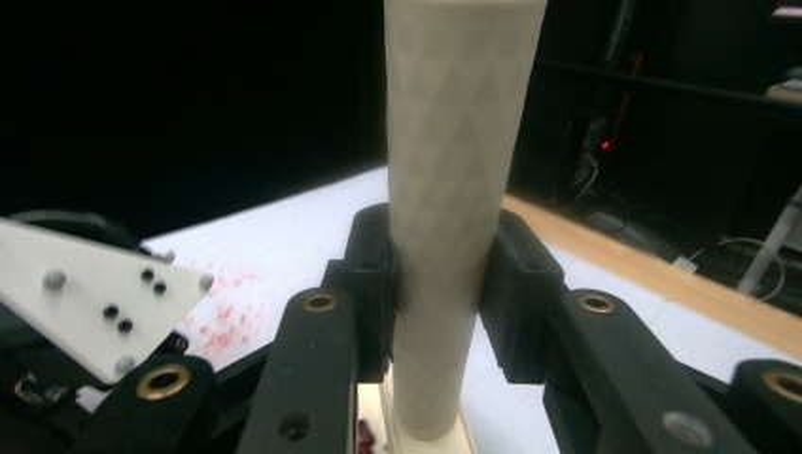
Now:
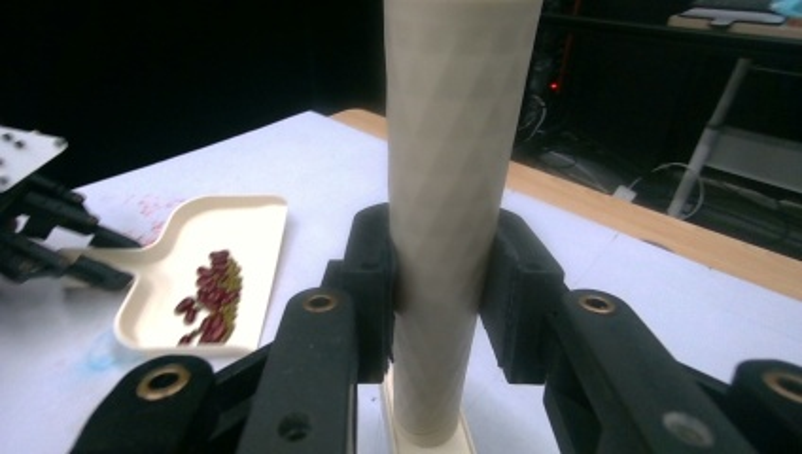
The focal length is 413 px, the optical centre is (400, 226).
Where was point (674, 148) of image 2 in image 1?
[745, 222]
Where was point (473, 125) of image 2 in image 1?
moved
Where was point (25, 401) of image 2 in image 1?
out of view
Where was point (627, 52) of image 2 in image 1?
[692, 117]
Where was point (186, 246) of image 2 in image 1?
hidden
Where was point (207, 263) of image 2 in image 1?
hidden
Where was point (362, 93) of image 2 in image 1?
hidden
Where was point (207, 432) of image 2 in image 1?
on the gripper
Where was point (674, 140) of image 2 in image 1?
[745, 214]
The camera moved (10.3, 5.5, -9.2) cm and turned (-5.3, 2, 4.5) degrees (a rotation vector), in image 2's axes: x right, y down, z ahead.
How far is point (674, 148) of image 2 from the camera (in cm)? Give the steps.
Same point in image 1: (745, 222)
Lens distortion: small
Without the rotation = (745, 222) rotated by (5.3, -2, -4.5) degrees = (721, 158)
Shift in x = 721 - 674 = 47 px
Pixels from centre = 721 - 400 = 321 px
Depth = (focal length × move right - pixels from centre × move ahead) / shift = (413 × 10.3 - 321 × (-9.2)) / 47 = (4253.9 - (-2953.2)) / 47 = 7207.1 / 47 = 153.3 cm
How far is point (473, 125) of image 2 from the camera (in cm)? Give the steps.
Same point in image 1: it moved, so can't triangulate
Depth by eye ≈ 6.8 cm
